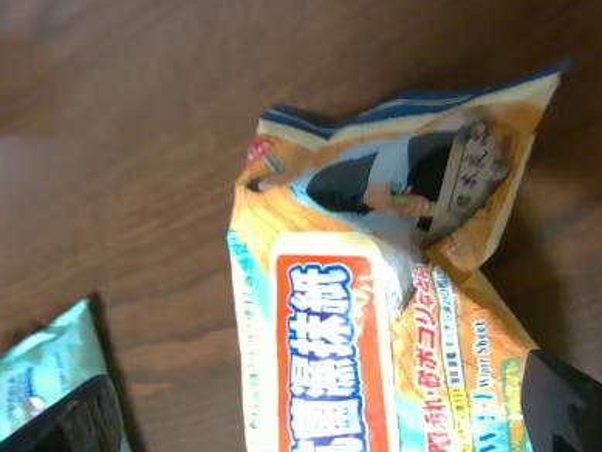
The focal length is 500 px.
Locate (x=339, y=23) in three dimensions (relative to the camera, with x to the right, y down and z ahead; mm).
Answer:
(18, -91, 225)

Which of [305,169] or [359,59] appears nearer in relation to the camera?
[305,169]

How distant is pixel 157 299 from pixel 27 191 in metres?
0.13

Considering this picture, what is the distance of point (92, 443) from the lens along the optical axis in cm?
8.6

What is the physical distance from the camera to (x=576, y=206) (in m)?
0.18

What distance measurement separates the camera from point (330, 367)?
6.60 inches

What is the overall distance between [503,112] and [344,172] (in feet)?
0.16

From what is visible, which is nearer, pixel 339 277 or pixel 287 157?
pixel 339 277

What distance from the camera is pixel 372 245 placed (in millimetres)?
151

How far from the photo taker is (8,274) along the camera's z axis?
335 mm

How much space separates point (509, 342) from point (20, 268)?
306 mm

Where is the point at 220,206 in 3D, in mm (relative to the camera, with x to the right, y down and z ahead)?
(-40, -10, 252)

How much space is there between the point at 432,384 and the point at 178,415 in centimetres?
15.6

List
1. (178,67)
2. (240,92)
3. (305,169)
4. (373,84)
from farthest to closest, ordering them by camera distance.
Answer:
(178,67) → (240,92) → (373,84) → (305,169)

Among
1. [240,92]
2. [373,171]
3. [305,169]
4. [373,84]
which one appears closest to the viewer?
[373,171]

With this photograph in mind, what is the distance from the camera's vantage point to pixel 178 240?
265 millimetres

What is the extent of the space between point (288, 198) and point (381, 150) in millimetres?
36

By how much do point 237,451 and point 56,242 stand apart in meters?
0.17

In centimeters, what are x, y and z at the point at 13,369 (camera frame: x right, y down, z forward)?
(-15.7, 7.8, 27.3)

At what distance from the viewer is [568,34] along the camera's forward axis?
180mm

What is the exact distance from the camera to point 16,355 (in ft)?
0.92

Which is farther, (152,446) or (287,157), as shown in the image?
(152,446)

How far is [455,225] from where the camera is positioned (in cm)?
14.4
